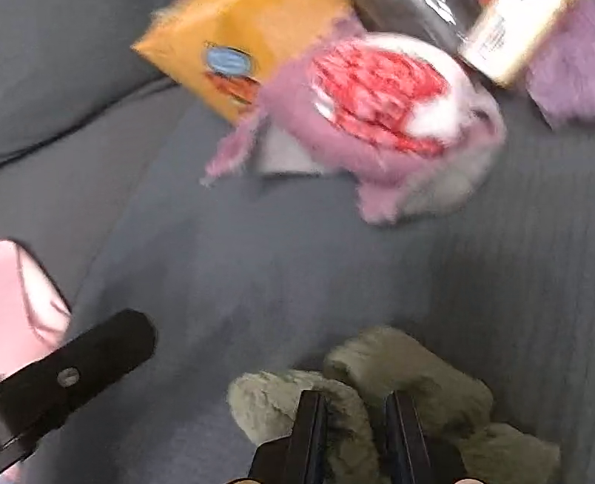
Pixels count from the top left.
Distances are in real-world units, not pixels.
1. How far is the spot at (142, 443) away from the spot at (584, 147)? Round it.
25 cm
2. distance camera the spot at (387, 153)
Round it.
19 cm
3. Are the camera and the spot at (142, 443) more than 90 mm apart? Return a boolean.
true
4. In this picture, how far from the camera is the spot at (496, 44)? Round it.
17 cm
